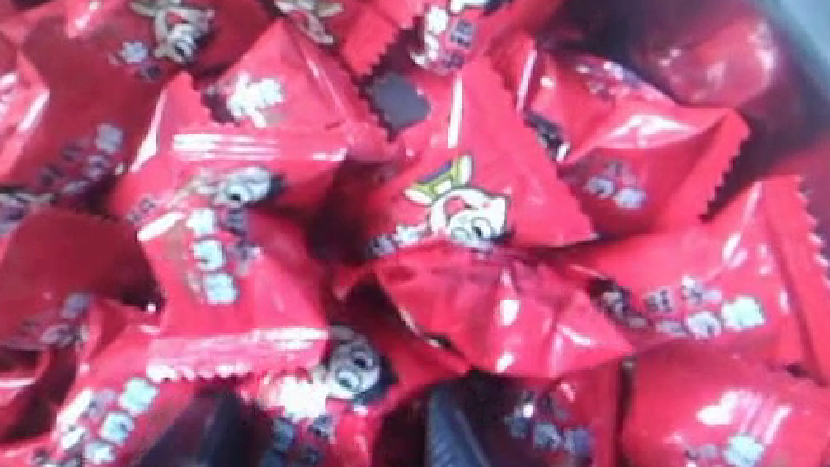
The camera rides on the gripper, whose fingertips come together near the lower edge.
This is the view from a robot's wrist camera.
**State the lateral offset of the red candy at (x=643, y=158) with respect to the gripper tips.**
Something like 44mm to the right.

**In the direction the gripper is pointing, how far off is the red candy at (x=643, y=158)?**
Something like 16mm.

